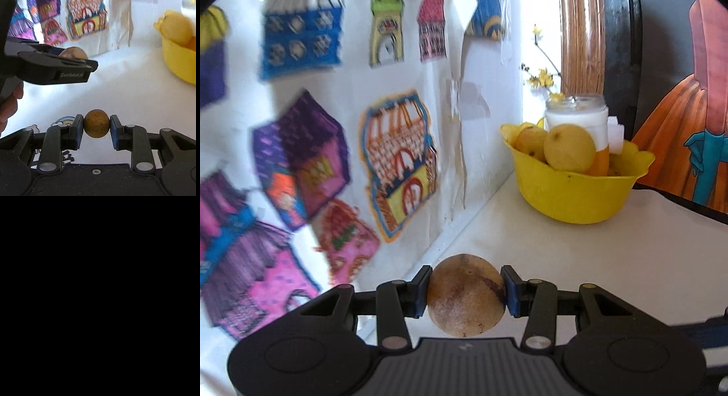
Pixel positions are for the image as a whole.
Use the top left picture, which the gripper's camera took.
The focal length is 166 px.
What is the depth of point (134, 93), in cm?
31.1
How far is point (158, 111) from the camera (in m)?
0.271
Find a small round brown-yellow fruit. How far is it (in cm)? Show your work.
Pixel: (96, 123)
Edges: (96, 138), (97, 109)
Size in the image = √((97 − 96)² + (138 − 109)²) = 29 px
True size ≈ 2.4 cm
Distance from the camera = focal length × true size / size in the image = 166 × 2.4 / 29 = 13.7 cm
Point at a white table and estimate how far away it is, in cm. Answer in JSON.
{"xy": [139, 86], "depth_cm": 32.2}
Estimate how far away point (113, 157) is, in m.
0.221
